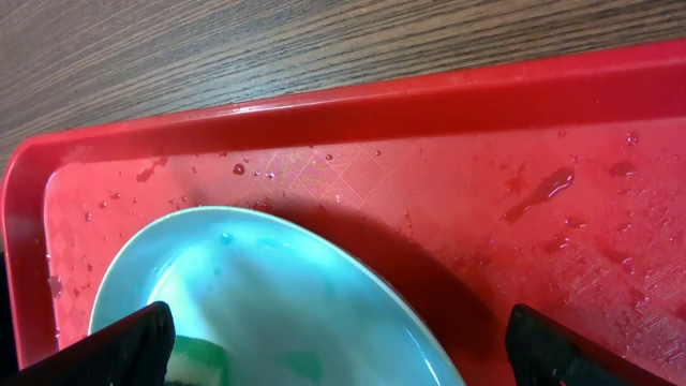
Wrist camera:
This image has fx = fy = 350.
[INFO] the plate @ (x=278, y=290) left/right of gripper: Left.
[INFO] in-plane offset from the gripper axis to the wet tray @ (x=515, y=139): Right: 5.0 cm and up: 4.3 cm.
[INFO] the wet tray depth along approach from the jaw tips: 2.5 cm.
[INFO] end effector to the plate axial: 3.0 cm.
